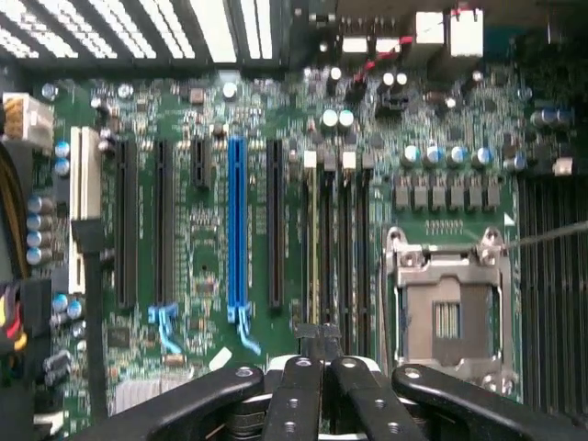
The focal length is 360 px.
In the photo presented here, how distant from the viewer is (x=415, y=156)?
0.198 meters

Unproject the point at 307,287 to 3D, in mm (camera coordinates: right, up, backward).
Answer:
(8, -34, -200)

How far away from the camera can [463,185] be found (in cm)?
20.5

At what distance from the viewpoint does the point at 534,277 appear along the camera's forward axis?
7.99 inches

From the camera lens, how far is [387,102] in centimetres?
19.7

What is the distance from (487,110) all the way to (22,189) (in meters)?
0.262

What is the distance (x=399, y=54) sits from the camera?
7.75 inches

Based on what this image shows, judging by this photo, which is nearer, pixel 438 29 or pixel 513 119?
pixel 438 29

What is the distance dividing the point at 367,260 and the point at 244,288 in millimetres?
69

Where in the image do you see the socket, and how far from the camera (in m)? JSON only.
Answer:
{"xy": [446, 311], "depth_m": 0.201}

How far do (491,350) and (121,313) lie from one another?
0.207 metres

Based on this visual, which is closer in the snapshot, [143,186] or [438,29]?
[438,29]

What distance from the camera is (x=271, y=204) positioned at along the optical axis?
19.7 cm

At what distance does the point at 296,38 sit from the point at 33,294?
19.1 cm

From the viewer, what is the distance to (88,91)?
201 millimetres

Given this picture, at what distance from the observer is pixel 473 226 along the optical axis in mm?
205

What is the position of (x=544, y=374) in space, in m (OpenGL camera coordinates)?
(0.142, -0.084, -0.201)
